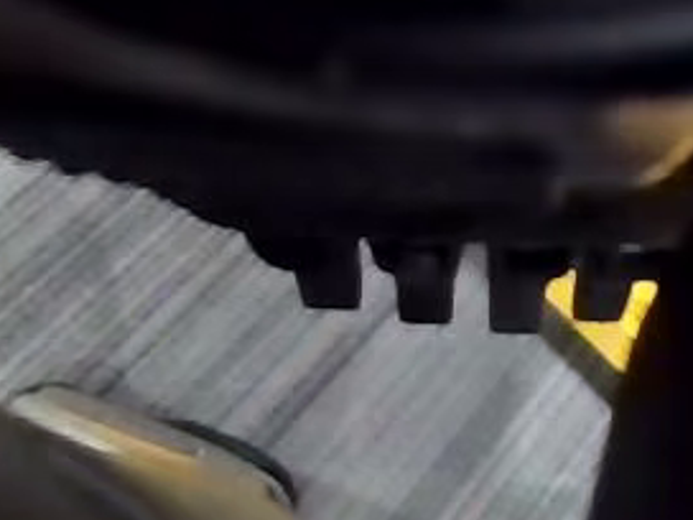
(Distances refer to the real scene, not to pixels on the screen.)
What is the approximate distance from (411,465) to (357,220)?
54.4cm

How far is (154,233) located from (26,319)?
3.96 inches

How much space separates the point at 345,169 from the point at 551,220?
0.02 m

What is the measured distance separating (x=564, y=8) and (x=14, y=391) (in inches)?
22.52

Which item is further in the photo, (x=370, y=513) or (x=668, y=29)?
(x=370, y=513)

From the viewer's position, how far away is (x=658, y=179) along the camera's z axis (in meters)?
0.06

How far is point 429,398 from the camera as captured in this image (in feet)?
1.96

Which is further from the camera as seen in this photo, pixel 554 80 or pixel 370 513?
pixel 370 513

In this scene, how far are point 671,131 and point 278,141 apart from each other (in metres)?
0.03

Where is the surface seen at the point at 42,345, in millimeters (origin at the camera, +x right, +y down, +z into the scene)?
(-202, 60, 563)

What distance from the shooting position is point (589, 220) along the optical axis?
0.205 ft

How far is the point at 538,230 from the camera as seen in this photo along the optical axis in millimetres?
67

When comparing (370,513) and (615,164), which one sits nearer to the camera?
(615,164)

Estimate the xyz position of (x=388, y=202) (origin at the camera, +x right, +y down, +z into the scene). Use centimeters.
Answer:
(0.4, -0.5, 6.4)

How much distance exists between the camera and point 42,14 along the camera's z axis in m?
0.05

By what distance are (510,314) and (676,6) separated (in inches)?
4.77

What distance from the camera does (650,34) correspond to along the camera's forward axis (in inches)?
1.72

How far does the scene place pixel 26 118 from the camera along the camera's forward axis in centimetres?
5.9

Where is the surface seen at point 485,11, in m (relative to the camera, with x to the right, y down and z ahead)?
(0.008, -0.014, 0.044)

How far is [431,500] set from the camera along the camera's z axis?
58.7 centimetres

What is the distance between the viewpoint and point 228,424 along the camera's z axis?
572mm
